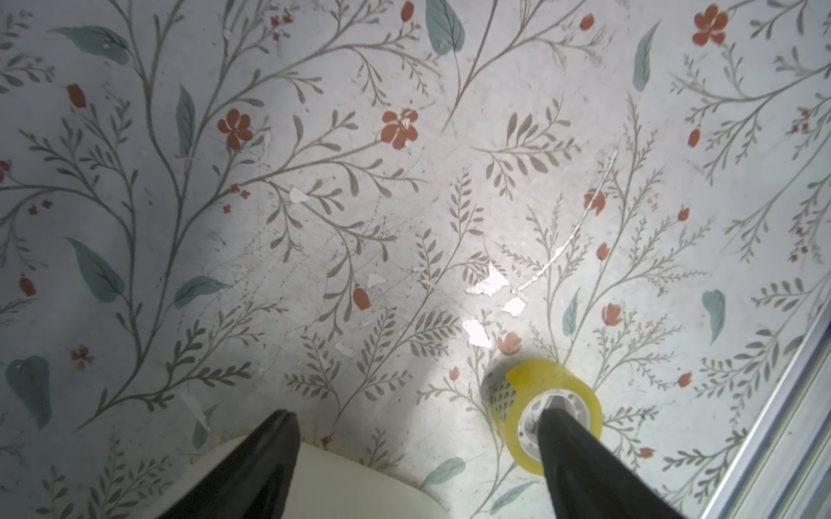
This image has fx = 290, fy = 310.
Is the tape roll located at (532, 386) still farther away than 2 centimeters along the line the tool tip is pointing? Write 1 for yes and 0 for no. 1
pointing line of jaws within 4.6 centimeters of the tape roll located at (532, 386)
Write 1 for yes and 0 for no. 0
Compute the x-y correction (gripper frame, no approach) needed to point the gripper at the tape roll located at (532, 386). 5.5 centimeters to the right, 2.3 centimeters down
